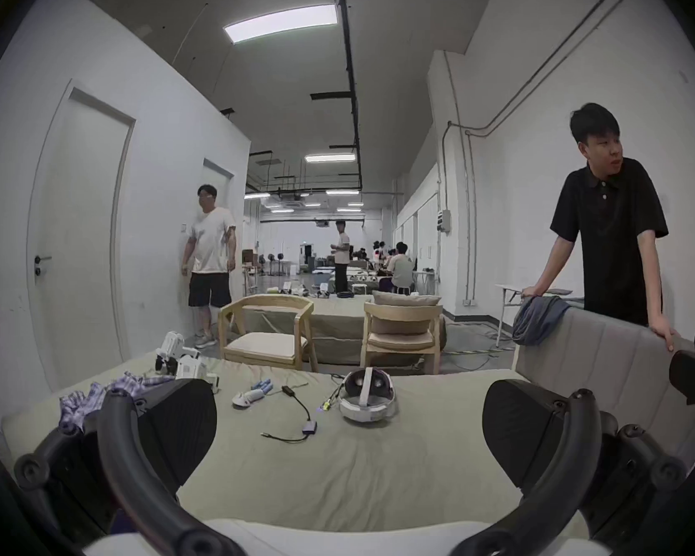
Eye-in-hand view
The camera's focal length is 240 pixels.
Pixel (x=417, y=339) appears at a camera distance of 160 cm.
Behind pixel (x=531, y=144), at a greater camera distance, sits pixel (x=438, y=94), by 150 cm.
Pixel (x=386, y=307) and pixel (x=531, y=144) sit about 286 cm from each other.
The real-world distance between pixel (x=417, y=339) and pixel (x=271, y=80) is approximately 597 cm.
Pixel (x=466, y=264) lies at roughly 351 cm from the camera.
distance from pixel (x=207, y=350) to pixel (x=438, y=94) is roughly 572 cm
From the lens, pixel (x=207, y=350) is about 219 cm away.
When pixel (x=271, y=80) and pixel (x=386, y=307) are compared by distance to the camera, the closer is pixel (x=386, y=307).
